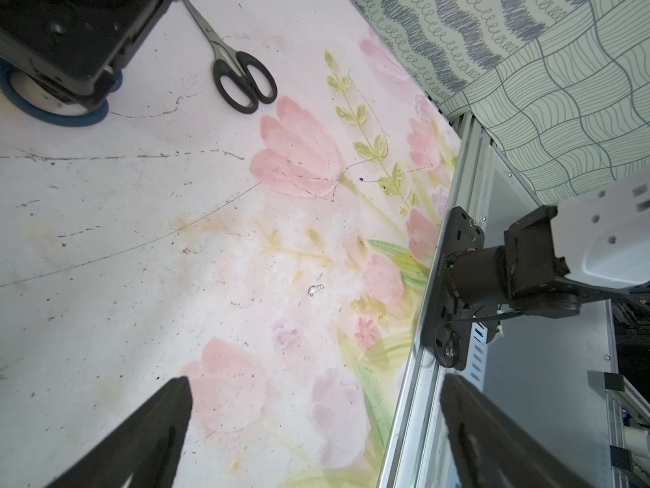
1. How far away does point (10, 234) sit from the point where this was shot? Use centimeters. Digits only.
14.8
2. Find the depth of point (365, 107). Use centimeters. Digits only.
33.7
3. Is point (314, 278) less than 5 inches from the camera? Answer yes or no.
no
